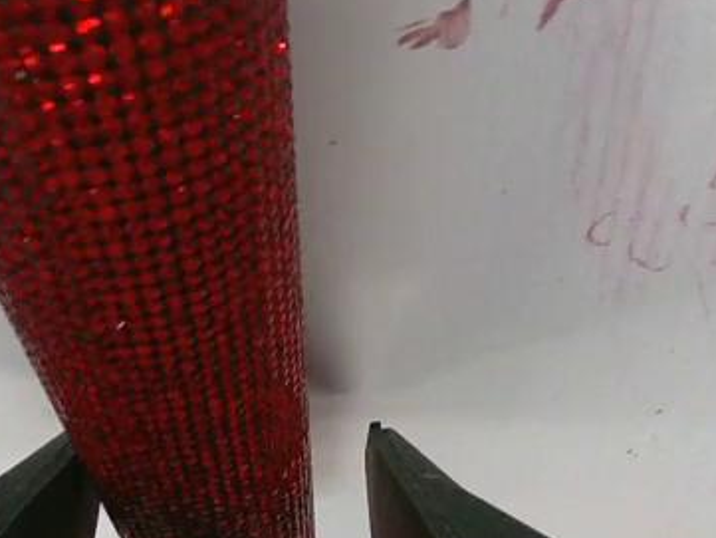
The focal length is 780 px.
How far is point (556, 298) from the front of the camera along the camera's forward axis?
144 mm

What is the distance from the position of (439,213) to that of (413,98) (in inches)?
0.86

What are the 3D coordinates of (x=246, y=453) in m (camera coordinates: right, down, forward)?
(-0.016, 0.026, 0.108)

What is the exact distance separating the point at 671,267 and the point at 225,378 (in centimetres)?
8.3

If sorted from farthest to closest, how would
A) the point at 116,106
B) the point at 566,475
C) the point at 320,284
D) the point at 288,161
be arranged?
the point at 566,475 > the point at 320,284 > the point at 288,161 > the point at 116,106

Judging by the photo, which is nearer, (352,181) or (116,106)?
(116,106)

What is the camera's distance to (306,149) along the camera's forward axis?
118 mm

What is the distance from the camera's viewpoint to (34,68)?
0.210 feet

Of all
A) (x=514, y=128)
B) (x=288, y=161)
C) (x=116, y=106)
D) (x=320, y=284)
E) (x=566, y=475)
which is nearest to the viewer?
(x=116, y=106)

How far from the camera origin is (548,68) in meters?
0.11

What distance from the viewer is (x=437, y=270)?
13.8 centimetres

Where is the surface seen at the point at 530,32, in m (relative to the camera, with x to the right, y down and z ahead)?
(0.022, -0.030, 0.108)

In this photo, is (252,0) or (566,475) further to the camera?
(566,475)

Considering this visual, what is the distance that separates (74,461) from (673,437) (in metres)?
0.13

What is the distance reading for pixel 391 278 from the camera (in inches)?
5.44

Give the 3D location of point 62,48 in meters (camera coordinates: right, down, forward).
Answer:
(-0.024, -0.018, 0.063)

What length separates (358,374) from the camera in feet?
0.51

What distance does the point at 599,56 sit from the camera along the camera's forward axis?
0.363ft

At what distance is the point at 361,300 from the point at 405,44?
5.0 cm

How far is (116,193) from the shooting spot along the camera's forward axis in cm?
7.4

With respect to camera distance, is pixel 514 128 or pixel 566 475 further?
pixel 566 475

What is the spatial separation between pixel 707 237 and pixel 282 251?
0.08 m

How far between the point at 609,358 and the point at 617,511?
6.4 centimetres
